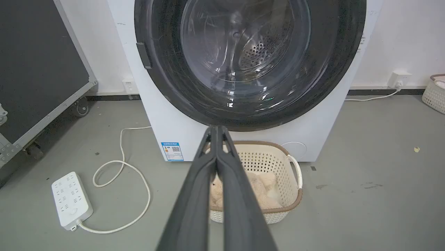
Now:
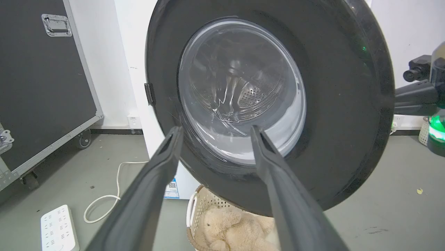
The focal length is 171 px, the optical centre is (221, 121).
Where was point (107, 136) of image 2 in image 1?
[104, 103]
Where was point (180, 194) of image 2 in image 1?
[184, 156]
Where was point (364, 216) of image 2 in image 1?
[360, 173]
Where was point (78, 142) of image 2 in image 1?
[76, 110]
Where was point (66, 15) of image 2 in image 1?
out of view
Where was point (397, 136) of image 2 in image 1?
[400, 95]
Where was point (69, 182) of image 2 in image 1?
[73, 150]
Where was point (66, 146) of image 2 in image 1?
[65, 115]
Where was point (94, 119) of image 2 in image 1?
[88, 86]
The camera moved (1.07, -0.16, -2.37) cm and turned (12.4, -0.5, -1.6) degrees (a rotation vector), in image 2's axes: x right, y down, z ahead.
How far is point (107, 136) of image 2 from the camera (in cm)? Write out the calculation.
Same point in image 1: (104, 103)
Lens distortion: small
Corrected for the turn = (104, 103) rotated by (-12.4, 0.5, 1.6) degrees = (106, 137)
Parallax in x = 106 - 107 = -1 px, too small to triangulate
Estimated depth ≈ 122.8 cm
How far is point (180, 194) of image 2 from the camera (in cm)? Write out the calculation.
Same point in image 1: (184, 156)
Lens distortion: small
Corrected for the turn = (184, 156) rotated by (-12.4, 0.5, 1.6) degrees = (181, 196)
Parallax in y = 196 - 194 = 2 px, too small to triangulate
Estimated depth ≈ 65.9 cm
